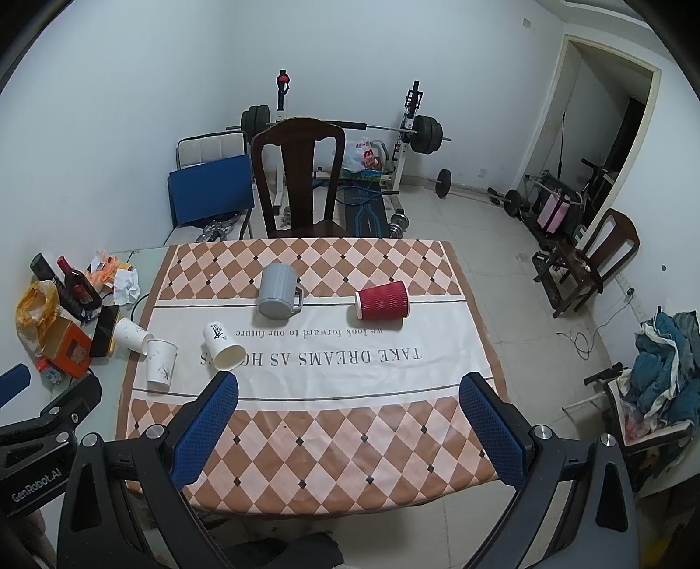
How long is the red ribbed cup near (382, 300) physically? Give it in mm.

114 millimeters

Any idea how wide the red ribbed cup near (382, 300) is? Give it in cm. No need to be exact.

8 centimeters

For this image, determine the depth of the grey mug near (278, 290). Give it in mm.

550 millimeters

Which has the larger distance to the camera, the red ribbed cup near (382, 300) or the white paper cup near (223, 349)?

The red ribbed cup

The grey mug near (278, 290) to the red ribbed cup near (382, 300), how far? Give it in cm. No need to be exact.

22 centimeters

